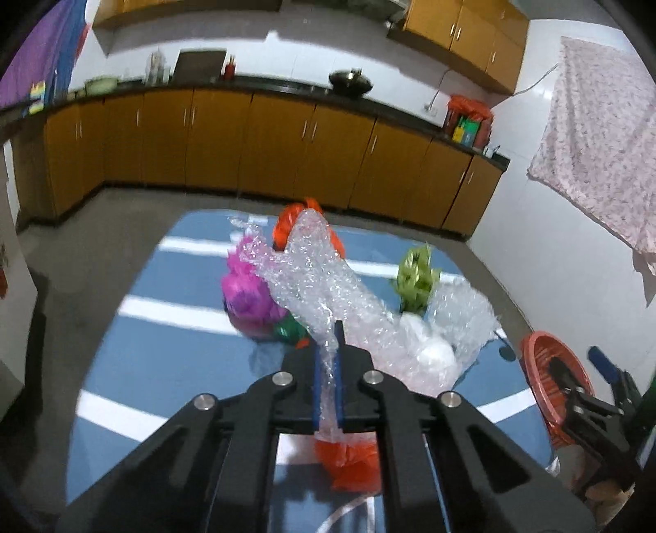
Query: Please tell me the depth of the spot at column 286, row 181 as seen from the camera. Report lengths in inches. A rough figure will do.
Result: about 60 in
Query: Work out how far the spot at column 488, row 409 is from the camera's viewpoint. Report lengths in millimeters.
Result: about 223 mm
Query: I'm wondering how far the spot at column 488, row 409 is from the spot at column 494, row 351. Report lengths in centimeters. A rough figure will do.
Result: about 11 cm
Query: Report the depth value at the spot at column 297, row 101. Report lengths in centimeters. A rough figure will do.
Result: about 121 cm
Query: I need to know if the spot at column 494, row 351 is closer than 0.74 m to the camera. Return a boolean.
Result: true
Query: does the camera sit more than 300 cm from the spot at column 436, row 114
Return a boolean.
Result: false
